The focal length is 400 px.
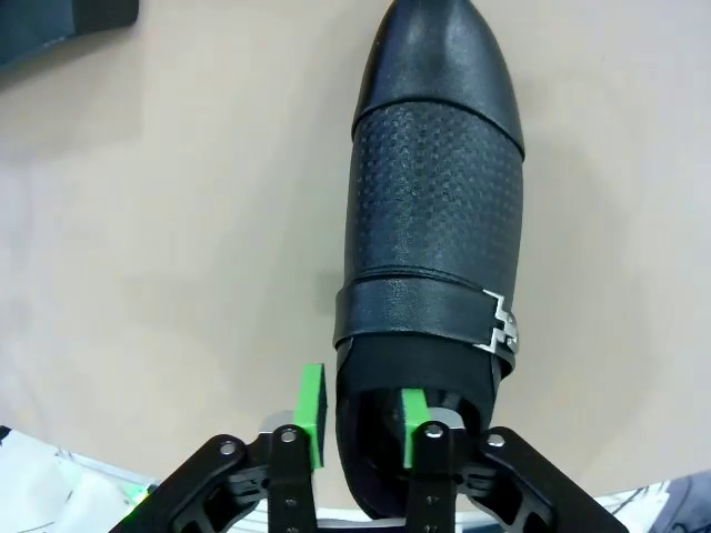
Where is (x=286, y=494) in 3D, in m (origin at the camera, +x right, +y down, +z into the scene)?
(-0.016, 0.052, 0.084)

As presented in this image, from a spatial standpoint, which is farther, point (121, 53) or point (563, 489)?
point (121, 53)

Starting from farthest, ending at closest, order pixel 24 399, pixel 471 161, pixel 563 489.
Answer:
pixel 24 399 → pixel 471 161 → pixel 563 489

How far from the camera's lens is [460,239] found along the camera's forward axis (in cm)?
15.3

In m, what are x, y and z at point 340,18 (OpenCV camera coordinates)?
(-0.008, -0.137, 0.186)

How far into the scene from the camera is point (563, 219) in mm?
207

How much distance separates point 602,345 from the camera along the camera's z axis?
0.229 metres

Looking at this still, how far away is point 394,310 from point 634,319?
0.616 feet

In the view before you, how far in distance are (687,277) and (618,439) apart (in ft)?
0.451

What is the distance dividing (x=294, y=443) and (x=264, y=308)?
0.153 metres

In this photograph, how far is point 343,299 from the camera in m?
0.156

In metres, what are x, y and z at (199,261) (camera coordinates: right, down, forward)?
(-0.099, -0.008, 0.243)

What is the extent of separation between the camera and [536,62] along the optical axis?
0.182 meters

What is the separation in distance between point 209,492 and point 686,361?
316mm

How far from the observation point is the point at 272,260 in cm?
23.7

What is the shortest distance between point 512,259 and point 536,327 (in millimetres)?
86

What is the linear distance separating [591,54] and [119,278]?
334mm

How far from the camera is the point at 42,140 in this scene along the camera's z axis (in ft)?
0.745

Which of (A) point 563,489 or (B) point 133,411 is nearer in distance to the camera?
(A) point 563,489

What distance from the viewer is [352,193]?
0.174 metres

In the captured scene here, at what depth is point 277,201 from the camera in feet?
0.735

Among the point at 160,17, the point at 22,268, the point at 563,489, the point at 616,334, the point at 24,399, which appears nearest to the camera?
the point at 563,489
